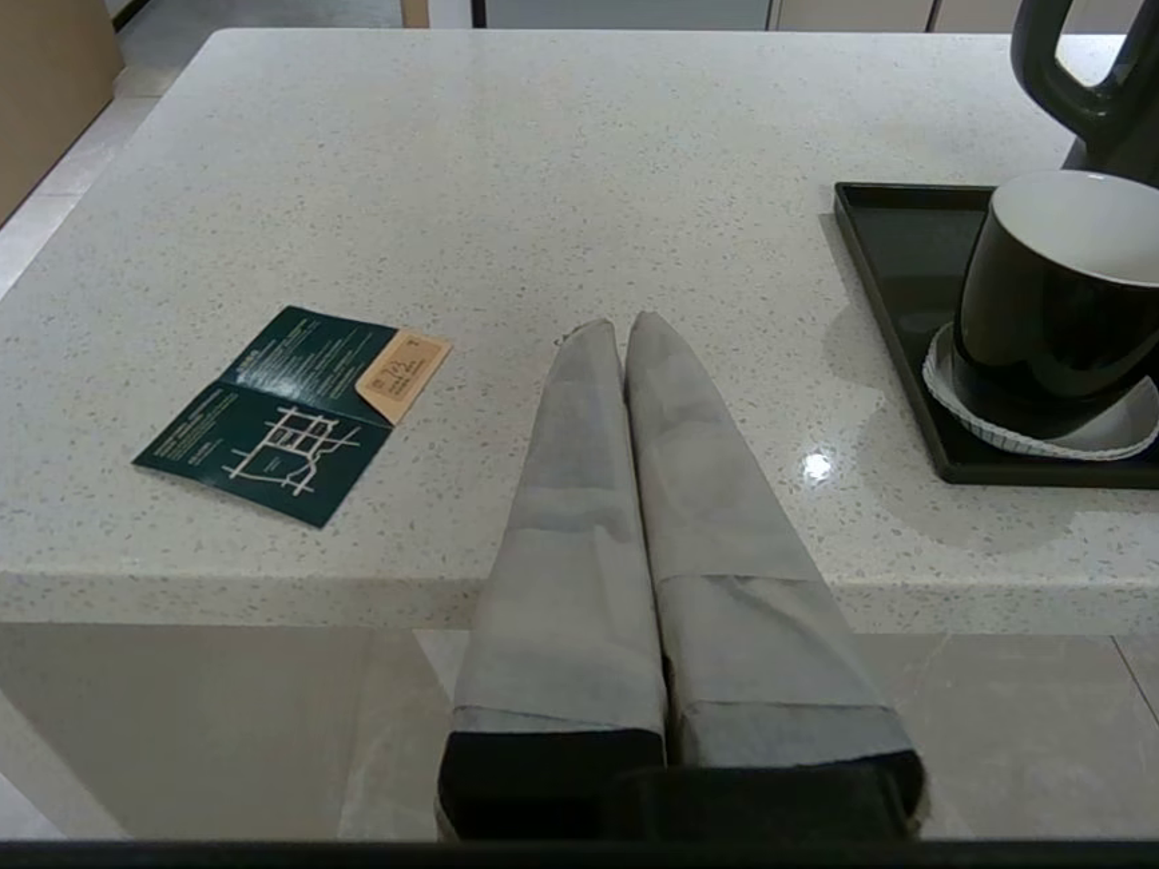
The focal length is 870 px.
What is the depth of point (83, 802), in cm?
50.8
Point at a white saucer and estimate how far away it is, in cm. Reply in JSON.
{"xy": [1119, 432], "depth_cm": 38.5}
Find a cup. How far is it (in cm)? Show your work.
Location: (1048, 336)
Edges: (1034, 436), (1129, 181)
Size in the image = √((1129 − 1034)² + (436 − 181)²) = 272 px
Real size ≈ 12.0 cm
Distance from the camera = focal length × real size / size in the image = 870 × 12.0 / 272 = 38.4 cm
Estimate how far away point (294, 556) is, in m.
0.356
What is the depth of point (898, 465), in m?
0.394
